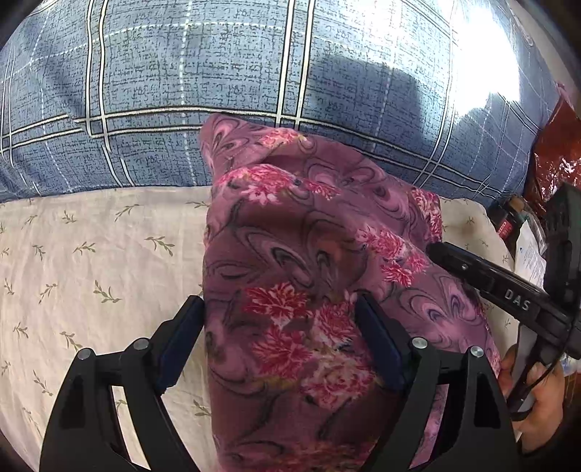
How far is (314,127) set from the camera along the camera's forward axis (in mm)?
176

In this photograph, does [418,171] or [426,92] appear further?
[418,171]

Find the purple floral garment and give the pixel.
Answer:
(312, 275)

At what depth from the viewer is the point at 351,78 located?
15.0cm

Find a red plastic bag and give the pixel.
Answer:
[556,152]

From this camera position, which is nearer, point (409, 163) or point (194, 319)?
point (194, 319)

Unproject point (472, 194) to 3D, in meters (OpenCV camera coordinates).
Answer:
(0.313, -0.073, 0.263)

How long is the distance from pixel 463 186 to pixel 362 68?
0.240 metres

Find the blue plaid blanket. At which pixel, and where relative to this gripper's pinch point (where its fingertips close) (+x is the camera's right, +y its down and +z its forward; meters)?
(218,80), offset (-0.048, -0.156, 0.004)

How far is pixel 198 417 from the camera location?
99 millimetres

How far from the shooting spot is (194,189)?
0.180 metres

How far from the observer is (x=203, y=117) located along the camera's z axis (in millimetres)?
152

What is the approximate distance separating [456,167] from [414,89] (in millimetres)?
137

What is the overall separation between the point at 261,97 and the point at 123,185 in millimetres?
150

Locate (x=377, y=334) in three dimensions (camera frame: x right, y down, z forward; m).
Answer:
(0.041, 0.041, 0.083)

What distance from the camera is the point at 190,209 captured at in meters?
0.168

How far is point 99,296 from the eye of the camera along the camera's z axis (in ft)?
0.379

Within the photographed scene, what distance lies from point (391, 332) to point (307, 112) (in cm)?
17.1

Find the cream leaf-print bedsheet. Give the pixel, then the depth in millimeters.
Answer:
(90, 261), 126 millimeters

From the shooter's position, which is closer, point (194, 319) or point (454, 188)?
point (194, 319)

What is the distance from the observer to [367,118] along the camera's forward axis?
0.176 meters
